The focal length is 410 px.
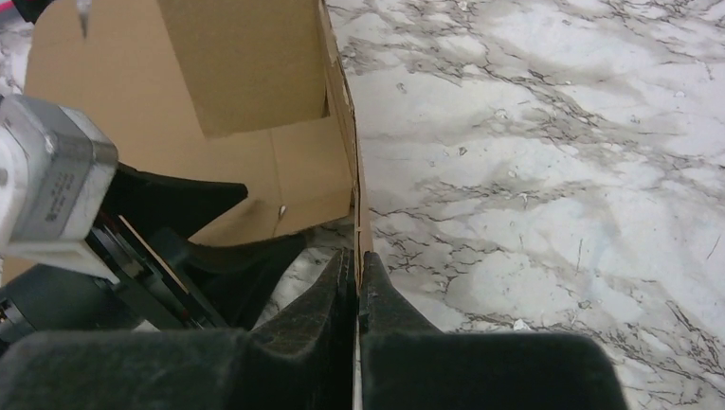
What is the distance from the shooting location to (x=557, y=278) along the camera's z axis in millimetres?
270

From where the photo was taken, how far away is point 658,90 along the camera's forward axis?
0.31m

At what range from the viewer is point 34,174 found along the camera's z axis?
138 millimetres

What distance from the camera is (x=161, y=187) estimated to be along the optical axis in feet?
0.84

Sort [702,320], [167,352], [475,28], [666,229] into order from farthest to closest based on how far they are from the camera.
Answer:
1. [475,28]
2. [666,229]
3. [702,320]
4. [167,352]

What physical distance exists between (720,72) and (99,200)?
41.3 centimetres

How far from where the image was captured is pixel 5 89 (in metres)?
0.44

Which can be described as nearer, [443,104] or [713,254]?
[713,254]

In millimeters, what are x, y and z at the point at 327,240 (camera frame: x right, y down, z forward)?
(-26, 26, 311)

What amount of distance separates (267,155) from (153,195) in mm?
106

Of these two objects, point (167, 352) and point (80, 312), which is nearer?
point (167, 352)

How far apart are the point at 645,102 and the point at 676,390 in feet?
0.67

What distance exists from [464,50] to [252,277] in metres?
0.26

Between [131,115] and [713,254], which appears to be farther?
[131,115]

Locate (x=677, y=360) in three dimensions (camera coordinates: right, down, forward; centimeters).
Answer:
(19.0, 9.4, 24.0)

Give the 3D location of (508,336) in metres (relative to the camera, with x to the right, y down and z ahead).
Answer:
(0.012, 0.011, 0.033)

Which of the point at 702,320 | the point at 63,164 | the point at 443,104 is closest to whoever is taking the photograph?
the point at 63,164

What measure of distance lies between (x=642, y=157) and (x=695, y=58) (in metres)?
0.10

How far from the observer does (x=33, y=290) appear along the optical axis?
0.19 meters

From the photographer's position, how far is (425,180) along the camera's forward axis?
0.31m

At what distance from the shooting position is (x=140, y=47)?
1.310 feet

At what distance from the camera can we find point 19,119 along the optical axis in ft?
0.46

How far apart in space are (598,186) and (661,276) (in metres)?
0.07
